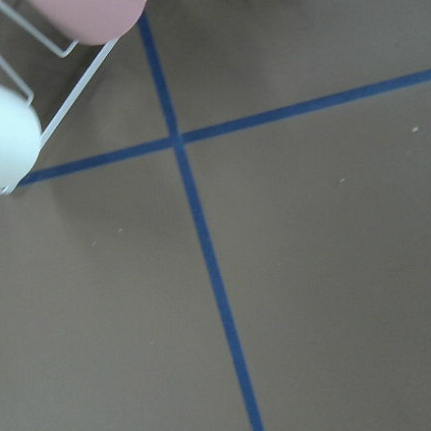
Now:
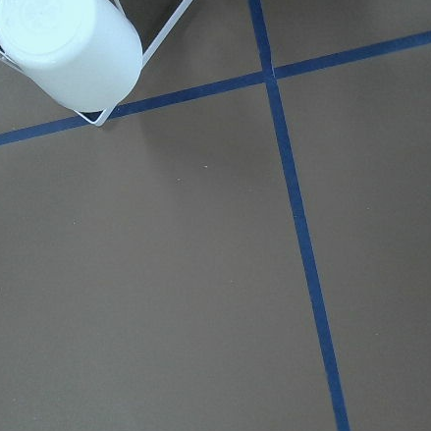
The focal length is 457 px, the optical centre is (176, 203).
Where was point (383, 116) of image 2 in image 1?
[284, 177]
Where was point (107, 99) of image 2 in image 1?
[5, 181]
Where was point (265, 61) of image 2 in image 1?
[172, 127]
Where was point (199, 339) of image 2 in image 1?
[120, 407]
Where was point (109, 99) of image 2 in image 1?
[7, 181]
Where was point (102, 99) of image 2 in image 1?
out of view
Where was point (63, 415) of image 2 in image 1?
out of view
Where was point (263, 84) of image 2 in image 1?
[171, 149]
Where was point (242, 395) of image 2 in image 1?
out of view
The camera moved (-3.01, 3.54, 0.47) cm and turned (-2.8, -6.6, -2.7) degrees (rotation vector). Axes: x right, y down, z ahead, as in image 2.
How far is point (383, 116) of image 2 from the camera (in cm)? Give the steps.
Same point in image 1: (284, 177)
Lens distortion: small
Without the rotation = (284, 177) rotated by (2.8, 6.6, 2.7) degrees = (344, 160)
Shift in y = 160 - 116 = 44 px
Pixels from centre = 160 - 203 = -43 px
Depth = (focal length * move down - pixels from centre * move ahead) / shift = (457 * 3.54 - (-43) * 0.47) / 44 = (1617.78 - (-20.21)) / 44 = 1637.99 / 44 = 37.2 cm
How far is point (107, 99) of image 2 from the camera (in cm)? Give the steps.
Same point in image 1: (5, 181)
Lens distortion: small
Without the rotation = (5, 181) rotated by (2.8, 6.6, 2.7) degrees = (64, 153)
Shift in y = 153 - 99 = 54 px
Pixels from centre = 153 - 203 = -50 px
Depth = (focal length * move down - pixels from centre * move ahead) / shift = (457 * 3.54 - (-50) * 0.47) / 54 = (1617.78 - (-23.5)) / 54 = 1641.28 / 54 = 30.4 cm
